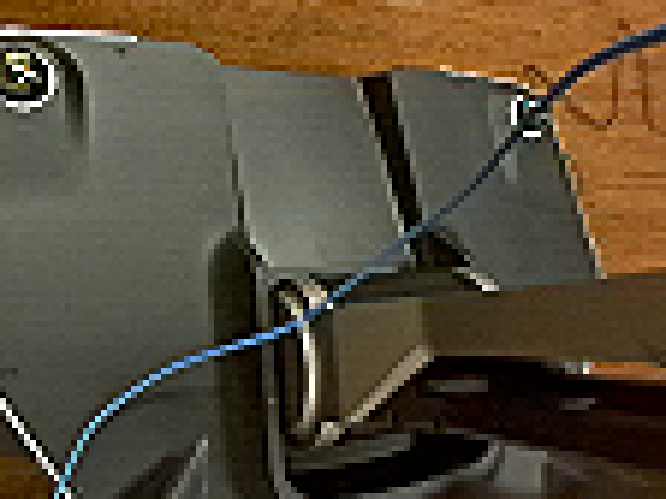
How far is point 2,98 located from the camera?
0.396 meters

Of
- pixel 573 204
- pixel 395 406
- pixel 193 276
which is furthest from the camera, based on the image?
pixel 573 204

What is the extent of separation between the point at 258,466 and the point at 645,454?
26.1cm

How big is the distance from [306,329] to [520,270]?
1.108 feet

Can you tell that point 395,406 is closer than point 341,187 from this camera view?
Yes

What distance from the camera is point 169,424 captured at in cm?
39.3

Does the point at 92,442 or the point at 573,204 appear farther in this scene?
the point at 573,204

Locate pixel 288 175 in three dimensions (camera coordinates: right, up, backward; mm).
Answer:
(-44, 73, -526)

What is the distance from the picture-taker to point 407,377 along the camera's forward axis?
1.085 ft

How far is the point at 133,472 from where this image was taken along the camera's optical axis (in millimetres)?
377

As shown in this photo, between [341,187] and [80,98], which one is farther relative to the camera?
[341,187]

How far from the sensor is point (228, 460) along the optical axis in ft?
1.316

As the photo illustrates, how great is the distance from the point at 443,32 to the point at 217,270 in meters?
0.656

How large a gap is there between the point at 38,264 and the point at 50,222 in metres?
0.034

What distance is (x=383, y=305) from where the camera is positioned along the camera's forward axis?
0.334 meters

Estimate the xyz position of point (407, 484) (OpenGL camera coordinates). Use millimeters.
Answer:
(57, -184, -433)

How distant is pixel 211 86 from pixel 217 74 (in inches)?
0.52

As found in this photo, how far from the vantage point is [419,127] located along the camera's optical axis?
0.605 meters

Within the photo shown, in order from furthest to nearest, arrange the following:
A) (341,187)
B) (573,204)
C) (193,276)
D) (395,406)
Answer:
(573,204) → (341,187) → (193,276) → (395,406)

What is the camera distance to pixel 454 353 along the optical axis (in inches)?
11.71

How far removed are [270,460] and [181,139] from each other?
26.7 centimetres

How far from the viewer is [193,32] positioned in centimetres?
72.5

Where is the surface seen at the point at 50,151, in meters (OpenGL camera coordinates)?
(-0.224, 0.078, -0.409)
